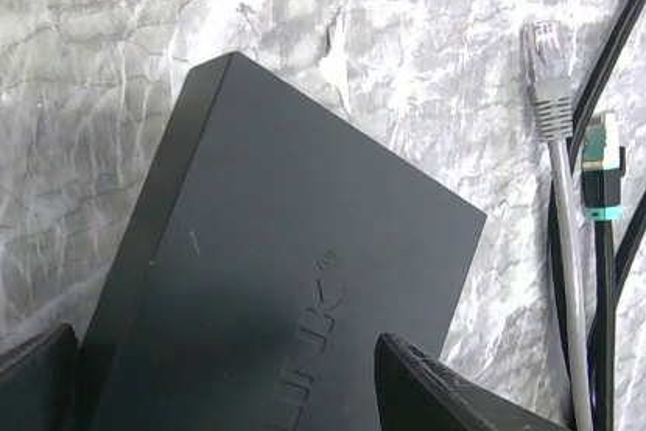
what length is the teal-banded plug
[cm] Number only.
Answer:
4.2
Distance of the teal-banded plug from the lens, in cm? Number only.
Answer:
24.2
